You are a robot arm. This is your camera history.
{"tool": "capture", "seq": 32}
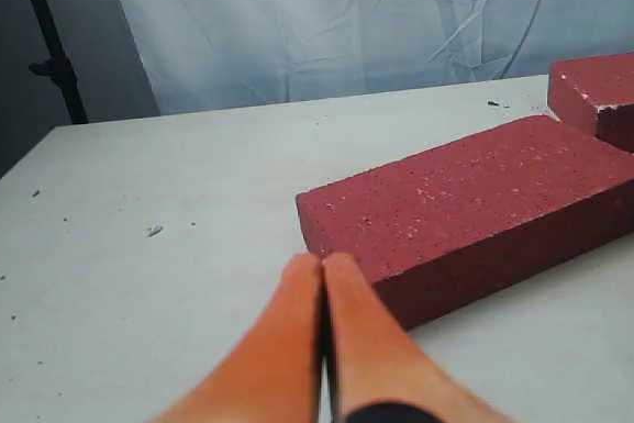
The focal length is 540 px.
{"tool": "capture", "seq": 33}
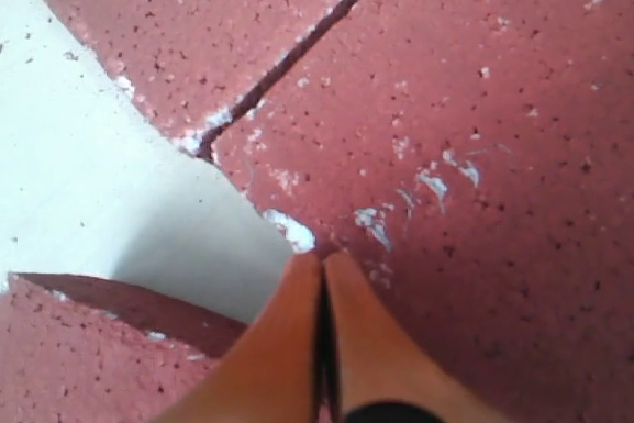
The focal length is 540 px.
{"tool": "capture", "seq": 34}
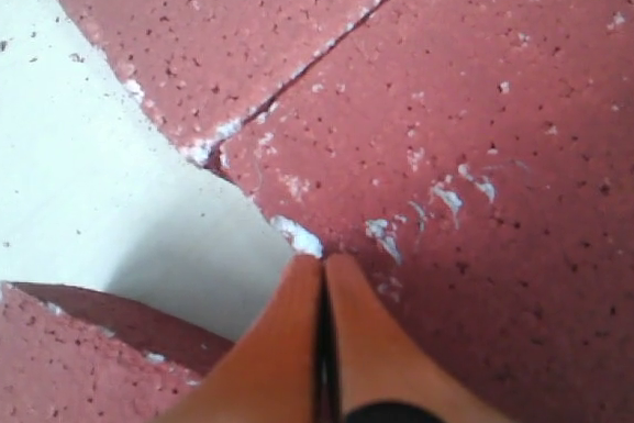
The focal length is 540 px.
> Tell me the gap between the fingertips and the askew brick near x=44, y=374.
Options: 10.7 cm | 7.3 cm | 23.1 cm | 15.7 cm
7.3 cm
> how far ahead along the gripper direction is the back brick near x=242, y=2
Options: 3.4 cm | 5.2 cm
5.2 cm
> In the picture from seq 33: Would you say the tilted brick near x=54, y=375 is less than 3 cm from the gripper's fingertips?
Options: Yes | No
No
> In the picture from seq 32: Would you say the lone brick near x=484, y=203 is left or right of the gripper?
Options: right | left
right
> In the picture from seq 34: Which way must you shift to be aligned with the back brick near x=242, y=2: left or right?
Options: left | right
left
